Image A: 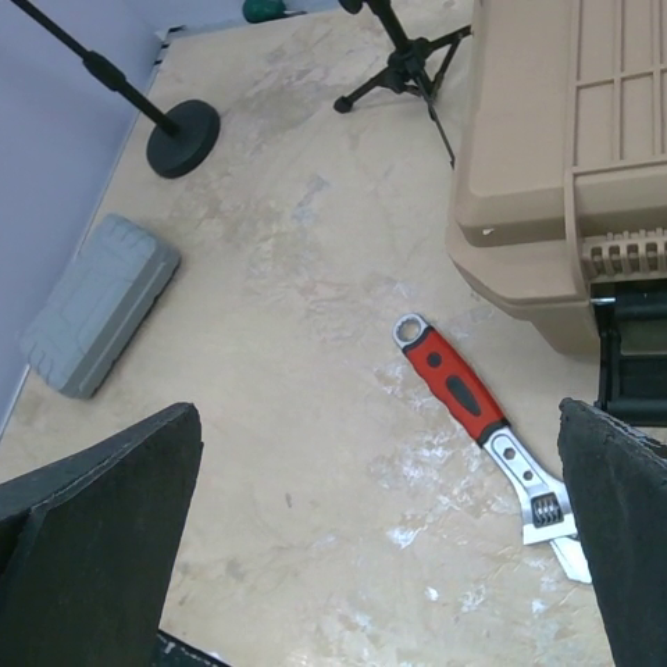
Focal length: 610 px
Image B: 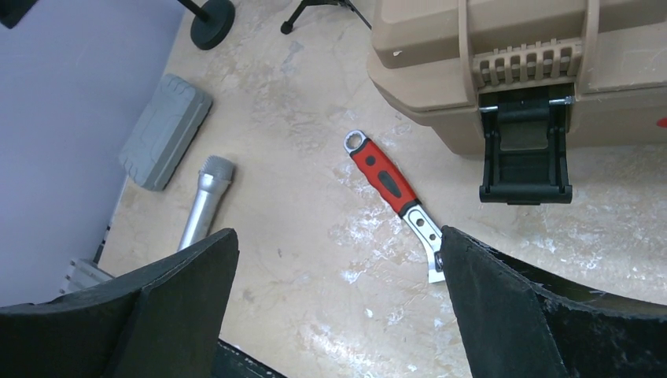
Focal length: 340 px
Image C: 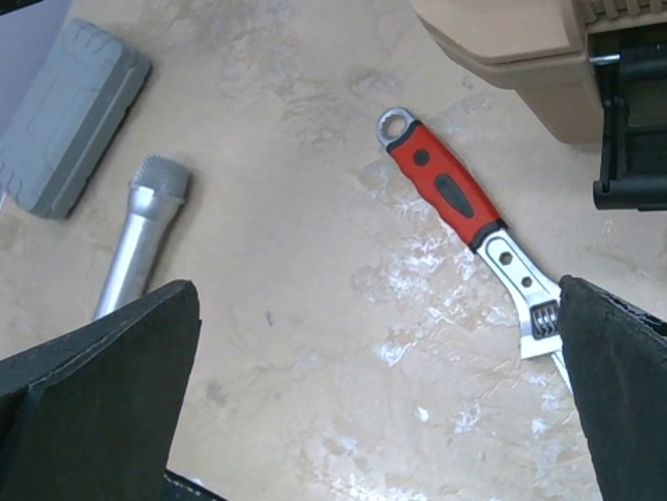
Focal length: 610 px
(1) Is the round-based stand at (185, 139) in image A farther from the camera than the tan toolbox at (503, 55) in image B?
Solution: Yes.
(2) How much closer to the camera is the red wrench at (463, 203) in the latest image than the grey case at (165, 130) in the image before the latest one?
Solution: 17.5 cm.
